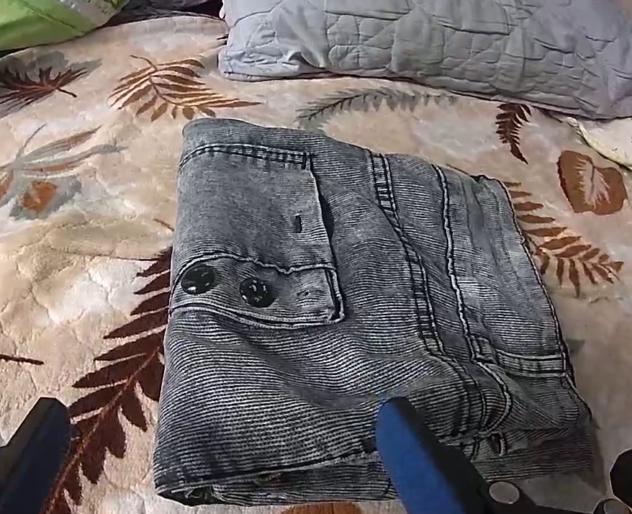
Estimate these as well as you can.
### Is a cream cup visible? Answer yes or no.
No

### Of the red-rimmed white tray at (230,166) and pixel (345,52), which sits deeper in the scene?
This photo doesn't show any red-rimmed white tray.

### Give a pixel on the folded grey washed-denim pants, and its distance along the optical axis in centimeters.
(355,322), 17.7 centimetres

